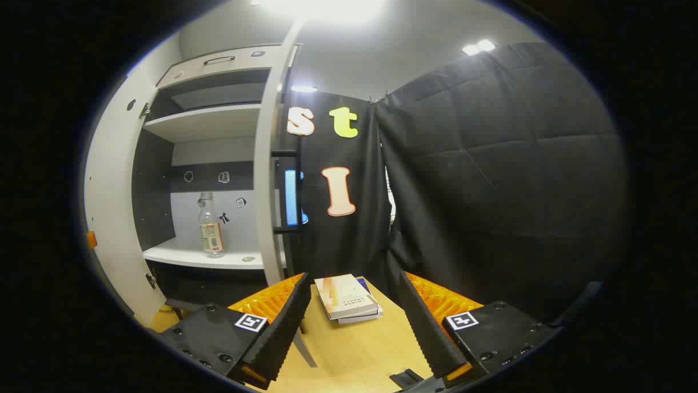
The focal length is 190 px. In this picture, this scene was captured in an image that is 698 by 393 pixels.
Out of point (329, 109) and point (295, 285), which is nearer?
point (295, 285)

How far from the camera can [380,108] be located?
1142 mm

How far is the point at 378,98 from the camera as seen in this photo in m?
1.222

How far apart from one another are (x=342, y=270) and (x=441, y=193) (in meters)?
0.732

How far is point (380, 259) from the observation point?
3.642ft

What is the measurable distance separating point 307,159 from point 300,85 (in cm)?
63.2

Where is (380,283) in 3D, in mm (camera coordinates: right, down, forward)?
(211, 673, 1103)

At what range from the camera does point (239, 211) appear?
2.021 feet

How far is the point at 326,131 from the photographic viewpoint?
1.026 meters

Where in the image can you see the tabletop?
(364,354)

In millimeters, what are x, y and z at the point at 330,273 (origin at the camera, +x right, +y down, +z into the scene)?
(-108, 504, 961)

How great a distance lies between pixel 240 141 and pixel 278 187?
1.116ft

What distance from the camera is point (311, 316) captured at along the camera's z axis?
0.582 metres

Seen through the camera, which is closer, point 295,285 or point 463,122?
point 295,285

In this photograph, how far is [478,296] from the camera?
53.6 centimetres

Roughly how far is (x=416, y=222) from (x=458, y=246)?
0.283 m

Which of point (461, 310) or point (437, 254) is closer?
point (461, 310)

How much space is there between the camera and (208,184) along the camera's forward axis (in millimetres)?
582
